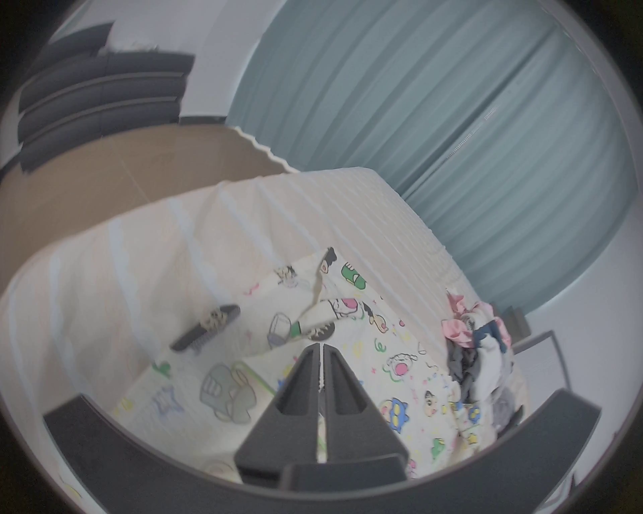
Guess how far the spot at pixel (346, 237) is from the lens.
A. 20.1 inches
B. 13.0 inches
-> B
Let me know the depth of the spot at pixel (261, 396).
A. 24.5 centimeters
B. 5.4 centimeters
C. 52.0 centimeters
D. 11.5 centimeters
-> D
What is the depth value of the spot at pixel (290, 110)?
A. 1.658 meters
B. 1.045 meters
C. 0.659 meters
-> B
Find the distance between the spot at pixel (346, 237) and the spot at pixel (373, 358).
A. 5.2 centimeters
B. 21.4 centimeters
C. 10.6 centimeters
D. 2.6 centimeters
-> B
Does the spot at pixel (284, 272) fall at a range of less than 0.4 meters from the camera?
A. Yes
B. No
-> A
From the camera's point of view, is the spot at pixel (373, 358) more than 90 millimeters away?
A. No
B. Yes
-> B
